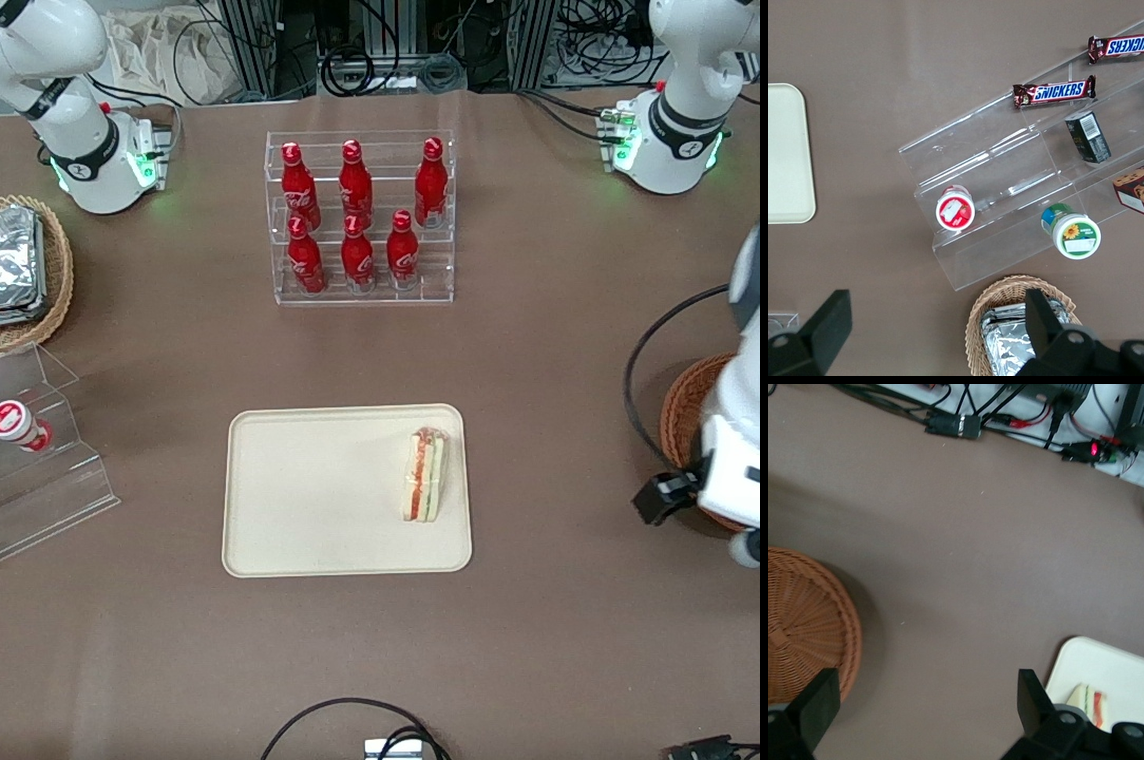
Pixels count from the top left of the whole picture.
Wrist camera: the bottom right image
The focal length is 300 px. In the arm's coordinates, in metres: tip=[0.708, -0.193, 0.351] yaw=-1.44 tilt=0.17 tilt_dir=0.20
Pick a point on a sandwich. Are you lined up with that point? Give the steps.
Sandwich: pixel (1093, 705)
Going straight down, the gripper lands at: (948, 607)
Offset right in the image ≈ 0.235 m
Offset up in the image ≈ -0.161 m
Image right, in the arm's axes = (cos(yaw), sin(yaw)) = (cos(-1.44), sin(-1.44)) = (0.130, -0.991)
Image up, in the arm's axes = (-sin(yaw), cos(yaw)) = (0.991, 0.130)
Move = offset right × image right + offset up × image up = 0.235 × (0.130, -0.991) + (-0.161) × (0.991, 0.130) = (-0.129, -0.254) m
Target = tip + move = (0.708, -0.193) + (-0.129, -0.254) = (0.579, -0.447) m
Length of the move = √((-0.129)² + (-0.254)²) = 0.285 m
Lined up (within 0.02 m)? 0.285 ≥ 0.02, so no
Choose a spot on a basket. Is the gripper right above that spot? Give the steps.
Basket: pixel (771, 635)
Going straight down, the gripper lands at: (948, 607)
Offset right in the image ≈ -0.289 m
Offset up in the image ≈ -0.041 m
Image right, in the arm's axes = (cos(yaw), sin(yaw)) = (cos(-1.44), sin(-1.44)) = (0.130, -0.991)
Image up, in the arm's axes = (-sin(yaw), cos(yaw)) = (0.991, 0.130)
Move = offset right × image right + offset up × image up = -0.289 × (0.130, -0.991) + (-0.041) × (0.991, 0.130) = (-0.078, 0.281) m
Target = tip + move = (0.708, -0.193) + (-0.078, 0.281) = (0.630, 0.088) m
Length of the move = √((-0.078)² + 0.281²) = 0.292 m
Lined up (within 0.02 m)? 0.292 ≥ 0.02, so no
